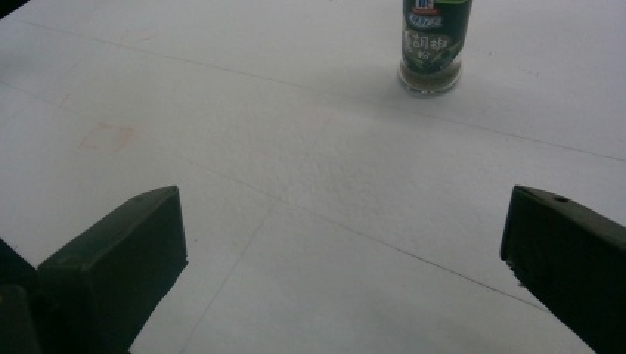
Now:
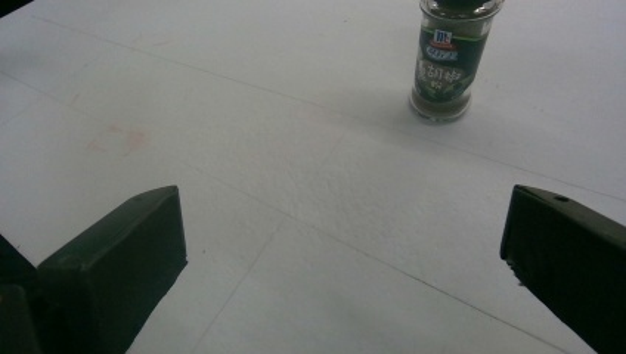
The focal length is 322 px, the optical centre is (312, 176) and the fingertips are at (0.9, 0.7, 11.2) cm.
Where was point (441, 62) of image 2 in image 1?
[426, 30]
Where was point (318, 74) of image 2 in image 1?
[305, 56]
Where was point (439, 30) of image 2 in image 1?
out of view
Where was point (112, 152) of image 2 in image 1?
[104, 149]
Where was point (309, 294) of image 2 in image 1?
[302, 276]
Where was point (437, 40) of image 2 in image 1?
[420, 6]
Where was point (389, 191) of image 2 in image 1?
[380, 168]
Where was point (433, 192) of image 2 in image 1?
[426, 166]
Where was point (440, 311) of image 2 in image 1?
[436, 286]
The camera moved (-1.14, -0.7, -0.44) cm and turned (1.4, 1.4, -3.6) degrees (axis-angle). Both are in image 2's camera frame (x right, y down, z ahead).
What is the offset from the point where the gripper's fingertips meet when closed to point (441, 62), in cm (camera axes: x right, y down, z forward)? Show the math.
Same point in image 1: (426, 30)
Lens distortion: small
With the camera's turn undone = (426, 30) rotated by (-1.4, -1.4, 3.6) degrees = (425, 48)
Shift in x = 425 − 441 = -16 px
Pixels from centre = 425 − 312 = 113 px
Depth = (focal length × move right − pixels from centre × move ahead) ÷ shift = (322 × (-1.14) − 113 × (-0.44)) ÷ (-16) = (-367.08 − (-49.72)) ÷ (-16) = -317.36 ÷ (-16) = 19.8 cm
Right of the camera = (x − centre x) × depth ÷ focal length = (441 − 312) × 19.8 ÷ 322 = 7.9 cm
Down from the camera = (y − centre y) × depth ÷ focal length = (62 − 176) × 19.8 ÷ 322 = -7.0 cm
Offset = (right, down, depth) − fingertips = (7.9, -7.0, 19.8) − (0.9, 0.7, 11.2) = (7.0, -7.7, 8.6) cm
Between the fingers? no
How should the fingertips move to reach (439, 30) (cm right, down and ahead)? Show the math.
Same point in image 1: out of view, so can't triangulate
Depth ≈ 17.5 cm
Right of the camera = (x − centre x) × depth ÷ focal length = (439 − 312) × 17.5 ÷ 322 = 6.9 cm
Down from the camera = (y − centre y) × depth ÷ focal length = (30 − 176) × 17.5 ÷ 322 = -7.9 cm
Offset = (right, down, depth) − fingertips = (6.9, -7.9, 17.5) − (0.9, 0.7, 11.2) = (6.0, -8.6, 6.3) cm
Between the fingers? no
